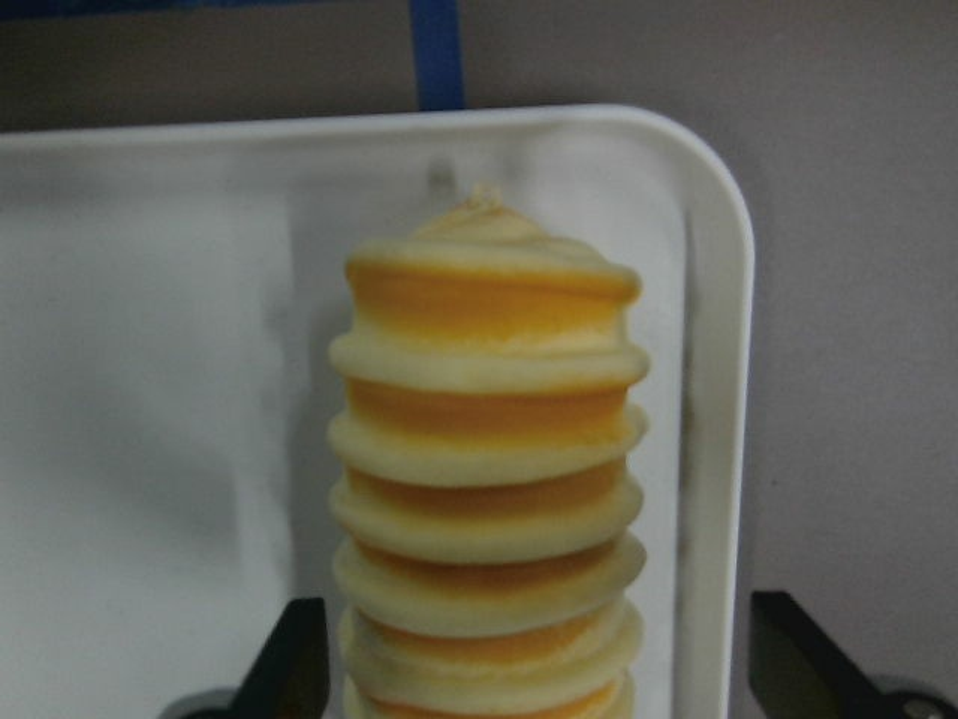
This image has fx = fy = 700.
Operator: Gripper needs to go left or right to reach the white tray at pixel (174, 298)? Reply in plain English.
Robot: Relative to my fingers, the white tray at pixel (174, 298) is on my left.
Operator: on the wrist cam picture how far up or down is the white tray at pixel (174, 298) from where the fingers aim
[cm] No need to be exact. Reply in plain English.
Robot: To line the gripper up with the white tray at pixel (174, 298) in its own frame, it must move 7cm up.
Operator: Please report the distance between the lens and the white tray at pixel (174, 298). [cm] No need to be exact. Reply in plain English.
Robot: The white tray at pixel (174, 298) appears at a camera distance of 15cm.
